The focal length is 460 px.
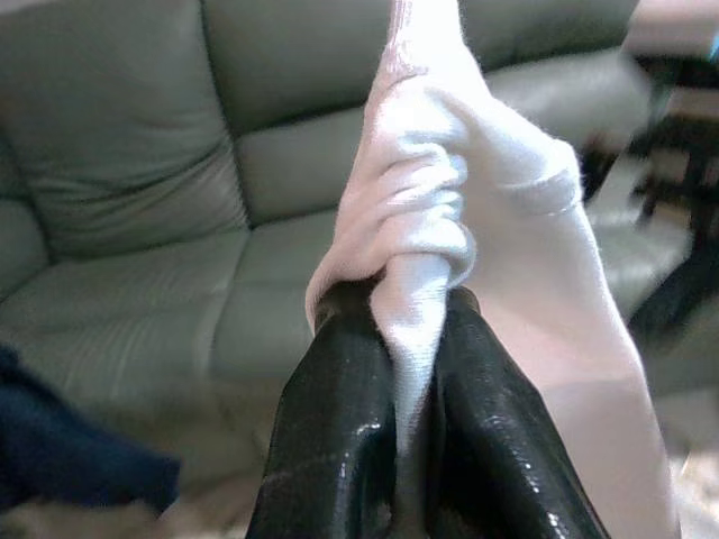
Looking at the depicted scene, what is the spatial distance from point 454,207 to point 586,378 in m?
0.066

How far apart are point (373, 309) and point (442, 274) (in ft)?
0.038

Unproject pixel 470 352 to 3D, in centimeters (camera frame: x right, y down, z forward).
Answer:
(1.5, 1.2, 6.4)

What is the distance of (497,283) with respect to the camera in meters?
0.103

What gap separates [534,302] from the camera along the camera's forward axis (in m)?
0.105

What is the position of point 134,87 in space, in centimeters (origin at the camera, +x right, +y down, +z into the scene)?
(-46.4, -36.9, 91.5)

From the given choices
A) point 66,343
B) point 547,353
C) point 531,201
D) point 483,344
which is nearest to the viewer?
point 483,344

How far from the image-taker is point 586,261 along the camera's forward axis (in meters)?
0.099

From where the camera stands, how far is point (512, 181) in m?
0.084

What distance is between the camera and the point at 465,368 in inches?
2.42

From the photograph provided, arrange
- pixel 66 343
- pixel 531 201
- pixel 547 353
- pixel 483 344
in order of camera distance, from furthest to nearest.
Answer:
pixel 66 343 → pixel 547 353 → pixel 531 201 → pixel 483 344

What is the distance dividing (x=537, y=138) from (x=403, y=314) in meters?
0.043

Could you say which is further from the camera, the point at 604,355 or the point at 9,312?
the point at 9,312

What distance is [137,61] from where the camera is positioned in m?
0.907

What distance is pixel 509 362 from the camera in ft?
0.212

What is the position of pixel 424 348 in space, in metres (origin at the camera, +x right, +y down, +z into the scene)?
(0.009, 0.011, 0.064)

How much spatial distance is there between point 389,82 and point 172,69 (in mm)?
1013

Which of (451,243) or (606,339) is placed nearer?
(451,243)

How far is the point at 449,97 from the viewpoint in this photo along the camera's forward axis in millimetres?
76

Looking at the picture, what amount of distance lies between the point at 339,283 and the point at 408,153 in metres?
0.026

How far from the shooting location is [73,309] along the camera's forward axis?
873 mm

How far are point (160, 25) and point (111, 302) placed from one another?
0.563 meters

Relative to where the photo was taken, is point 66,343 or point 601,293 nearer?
point 601,293
